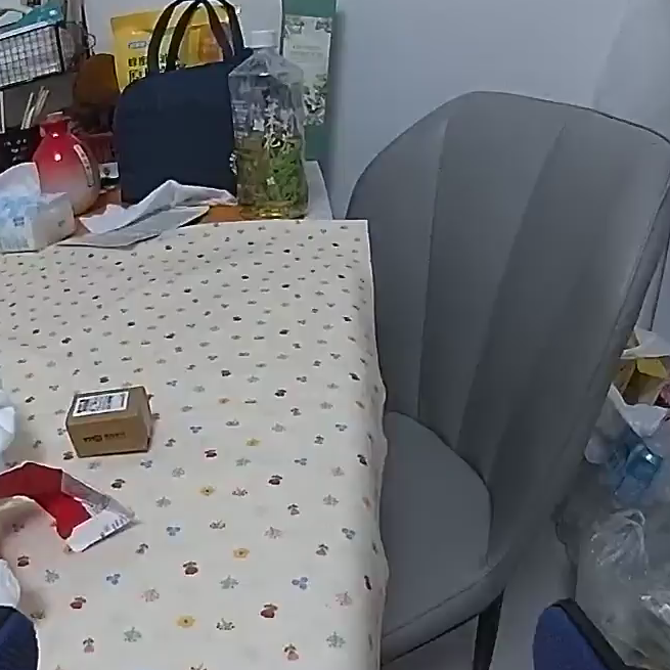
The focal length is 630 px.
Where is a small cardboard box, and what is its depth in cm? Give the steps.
Pixel: (103, 420)
Edges: (104, 390), (112, 453)
Size in pixels = sqrt((112 - 104)**2 + (453 - 390)**2) = 64 px
Physical size ~ 3.9 cm
Depth = focal length * physical size / size in pixels = 630 * 3.9 / 64 = 38.4 cm
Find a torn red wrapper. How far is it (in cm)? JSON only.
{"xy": [80, 512], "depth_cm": 32.4}
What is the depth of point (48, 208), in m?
0.697
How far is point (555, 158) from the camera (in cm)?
64.5
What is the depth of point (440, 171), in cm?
77.1
